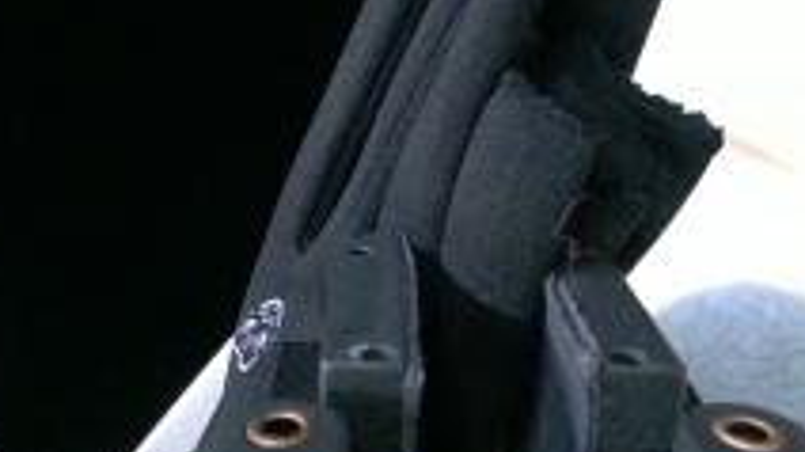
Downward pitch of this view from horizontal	39°
